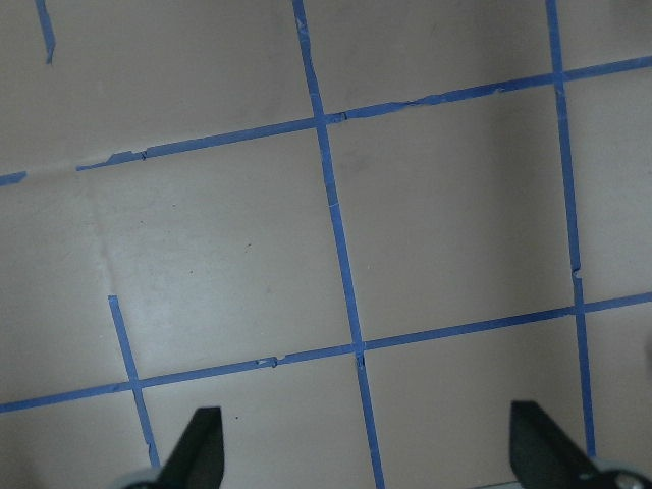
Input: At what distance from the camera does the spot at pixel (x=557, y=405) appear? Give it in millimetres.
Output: From where the picture was taken, the spot at pixel (x=557, y=405) is about 527 mm away.
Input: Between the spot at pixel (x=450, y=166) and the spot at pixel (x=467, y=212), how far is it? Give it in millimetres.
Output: distance from the spot at pixel (x=467, y=212) to the spot at pixel (x=450, y=166) is roughly 50 mm
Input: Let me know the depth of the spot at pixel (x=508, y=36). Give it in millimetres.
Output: Relative to the camera, the spot at pixel (x=508, y=36) sits at a depth of 459 mm.
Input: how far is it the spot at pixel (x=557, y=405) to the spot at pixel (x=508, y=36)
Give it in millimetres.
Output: The vector from the spot at pixel (x=557, y=405) to the spot at pixel (x=508, y=36) has a length of 397 mm.
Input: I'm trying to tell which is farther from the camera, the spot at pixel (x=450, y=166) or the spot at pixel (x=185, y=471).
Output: Of the two, the spot at pixel (x=450, y=166) and the spot at pixel (x=185, y=471), the farther is the spot at pixel (x=450, y=166).
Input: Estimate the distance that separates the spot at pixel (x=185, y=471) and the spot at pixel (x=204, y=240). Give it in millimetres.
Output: distance from the spot at pixel (x=185, y=471) to the spot at pixel (x=204, y=240) is roughly 398 mm
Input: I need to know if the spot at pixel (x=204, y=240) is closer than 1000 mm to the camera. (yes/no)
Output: yes
